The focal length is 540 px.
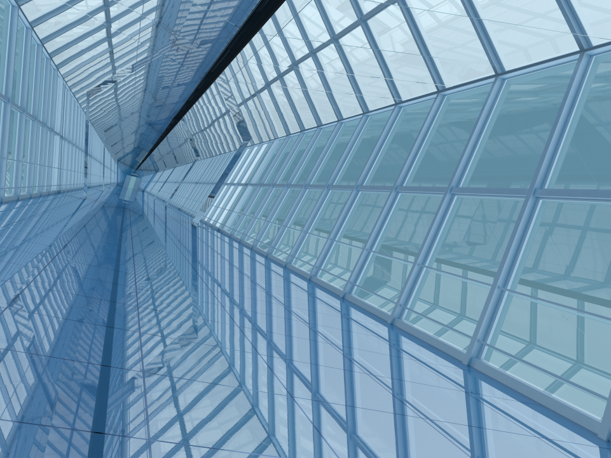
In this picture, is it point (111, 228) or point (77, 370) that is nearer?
point (77, 370)

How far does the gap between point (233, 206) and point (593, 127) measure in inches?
1291

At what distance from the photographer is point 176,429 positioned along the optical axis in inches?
123

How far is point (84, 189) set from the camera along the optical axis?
2344 cm

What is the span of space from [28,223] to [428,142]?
3280cm

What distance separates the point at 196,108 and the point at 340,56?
8.14 metres

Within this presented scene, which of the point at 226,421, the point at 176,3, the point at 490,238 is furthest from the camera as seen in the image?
the point at 490,238

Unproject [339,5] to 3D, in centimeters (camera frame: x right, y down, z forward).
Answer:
(42, -260, 604)

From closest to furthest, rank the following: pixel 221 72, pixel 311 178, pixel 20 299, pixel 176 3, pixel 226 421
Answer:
pixel 226 421 → pixel 20 299 → pixel 176 3 → pixel 221 72 → pixel 311 178

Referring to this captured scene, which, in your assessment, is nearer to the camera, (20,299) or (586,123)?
(20,299)

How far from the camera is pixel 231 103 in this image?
1450 centimetres

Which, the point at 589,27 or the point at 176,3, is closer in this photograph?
the point at 589,27

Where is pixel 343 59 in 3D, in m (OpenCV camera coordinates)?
(0.65, -2.79, 8.79)

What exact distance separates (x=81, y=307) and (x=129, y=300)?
0.79 m

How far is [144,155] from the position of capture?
159 ft

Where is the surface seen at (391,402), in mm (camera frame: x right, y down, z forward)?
(657, 1246, 4695)

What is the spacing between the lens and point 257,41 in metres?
7.89

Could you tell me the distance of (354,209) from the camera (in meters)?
33.2

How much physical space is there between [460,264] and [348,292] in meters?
31.4

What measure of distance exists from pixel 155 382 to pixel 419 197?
3508 cm

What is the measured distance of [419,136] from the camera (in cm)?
1126

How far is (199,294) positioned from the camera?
7.26 m

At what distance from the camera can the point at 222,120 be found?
60.6 ft
